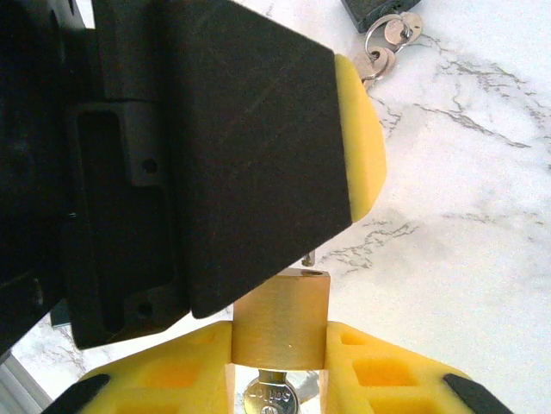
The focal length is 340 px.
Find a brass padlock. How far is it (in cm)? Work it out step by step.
Position in the image: (281, 312)
Edge pixels: (234, 315), (328, 322)
Span in the image = sqrt((328 - 234)^2 + (322 - 315)^2) = 94 px
Real span: about 2.4 cm
Depth = focal length * real span / span in the image = 340 * 2.4 / 94 = 8.7 cm
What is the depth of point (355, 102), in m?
0.070
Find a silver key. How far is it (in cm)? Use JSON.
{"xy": [270, 398], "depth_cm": 9.0}
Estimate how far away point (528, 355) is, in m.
0.118
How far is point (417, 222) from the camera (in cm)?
14.1
